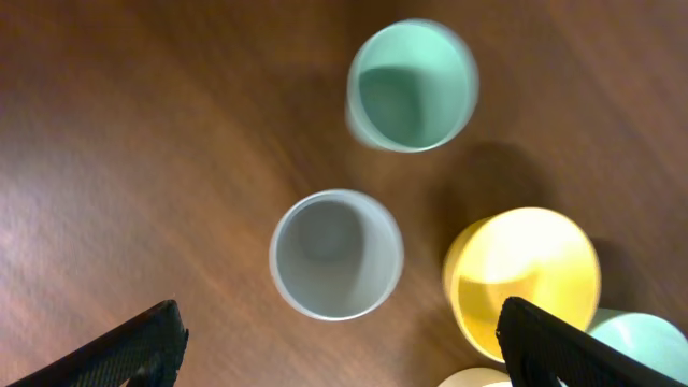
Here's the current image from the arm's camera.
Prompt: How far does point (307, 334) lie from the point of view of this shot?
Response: 291 mm

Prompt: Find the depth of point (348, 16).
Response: 294 mm

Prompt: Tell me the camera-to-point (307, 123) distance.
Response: 290 mm

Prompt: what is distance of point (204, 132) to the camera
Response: 279 mm

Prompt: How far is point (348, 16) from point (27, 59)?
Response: 251 mm

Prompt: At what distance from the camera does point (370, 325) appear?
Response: 298 mm

